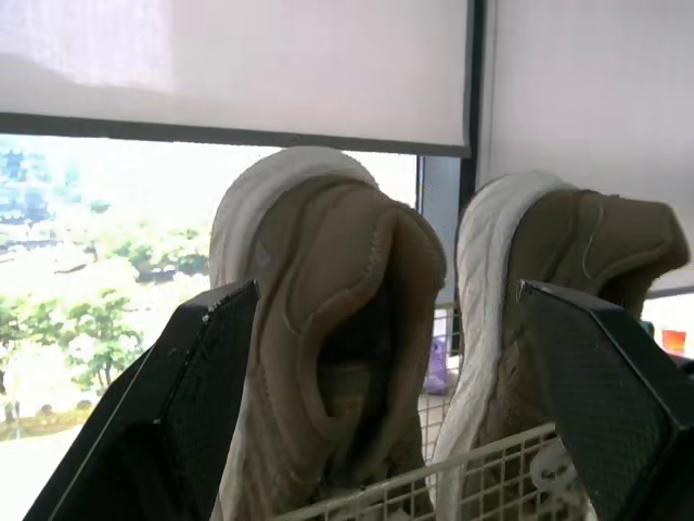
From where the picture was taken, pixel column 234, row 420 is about 0.086 meters away.
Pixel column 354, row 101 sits 0.897 meters from the camera.
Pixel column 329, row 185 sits 0.154 meters from the camera.
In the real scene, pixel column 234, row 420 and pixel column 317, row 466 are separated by 0.064 meters, point to point.
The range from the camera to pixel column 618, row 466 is 0.068 meters.
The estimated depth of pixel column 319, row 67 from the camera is 0.855 meters.
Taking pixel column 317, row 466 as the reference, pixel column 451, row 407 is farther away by 0.117 meters.
